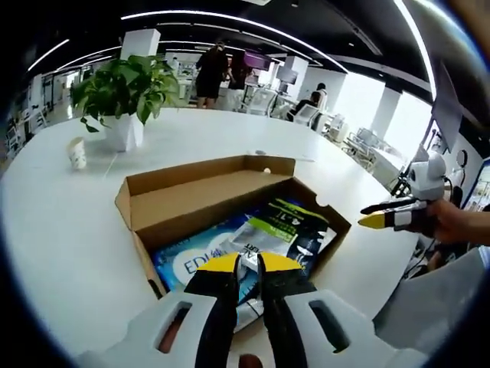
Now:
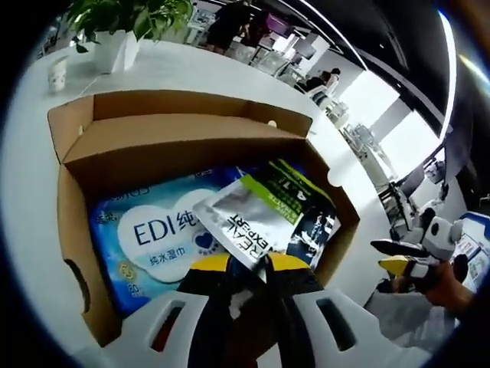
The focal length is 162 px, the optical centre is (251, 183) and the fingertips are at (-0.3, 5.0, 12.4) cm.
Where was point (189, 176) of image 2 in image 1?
[214, 226]
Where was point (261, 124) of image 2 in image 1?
[258, 174]
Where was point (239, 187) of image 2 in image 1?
[247, 226]
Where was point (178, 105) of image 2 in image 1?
[192, 175]
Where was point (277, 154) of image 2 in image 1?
[274, 195]
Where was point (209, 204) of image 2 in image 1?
[230, 240]
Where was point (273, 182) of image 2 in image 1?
[272, 217]
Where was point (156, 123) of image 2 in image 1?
[182, 195]
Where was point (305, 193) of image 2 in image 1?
[299, 219]
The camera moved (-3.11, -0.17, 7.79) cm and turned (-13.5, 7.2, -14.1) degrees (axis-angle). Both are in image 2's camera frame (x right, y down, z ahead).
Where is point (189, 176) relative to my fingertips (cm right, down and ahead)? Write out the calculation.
In image 1: (214, 226)
Lens distortion: small
Without the rotation = (214, 226) rotated by (13.5, -7.2, 14.1) degrees = (188, 175)
Shift in x = 188 − 189 = -1 px, too small to triangulate
Depth by eye ≈ 15.2 cm
Right of the camera ≈ -6.1 cm
Down from the camera ≈ -0.6 cm
From the fingertips = (right, down, depth) − fingertips = (-6.1, -0.6, 15.2) − (-0.3, 5.0, 12.4) = (-5.8, -5.6, 2.8) cm
Would closing now pinch that exact spot? no
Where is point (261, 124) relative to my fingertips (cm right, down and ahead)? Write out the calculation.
In image 1: (258, 174)
Lens distortion: too large to triangulate
Depth by eye ≈ 26.4 cm
Right of the camera ≈ 1.8 cm
Down from the camera ≈ -10.0 cm
From the fingertips = (right, down, depth) − fingertips = (1.8, -10.0, 26.4) − (-0.3, 5.0, 12.4) = (2.1, -15.0, 14.0) cm
Would closing now pinch that exact spot? no
